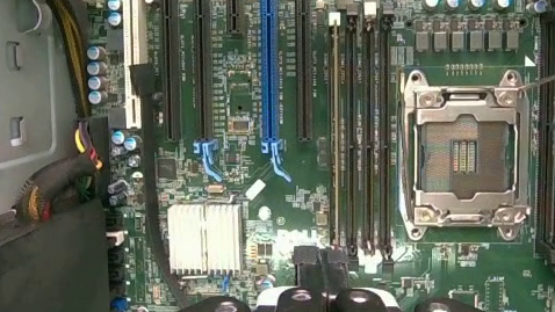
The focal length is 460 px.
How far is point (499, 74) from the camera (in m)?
0.273
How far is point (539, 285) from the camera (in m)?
0.279
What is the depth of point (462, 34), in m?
0.267
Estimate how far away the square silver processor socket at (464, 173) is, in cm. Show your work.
Real span ≈ 8.4 cm
Edge pixels: (464, 87), (464, 226)
Apparent span = 226 - 87 = 139 px
Distance from the camera = focal length × real span / apparent span = 460 × 8.4 / 139 = 27.8 cm
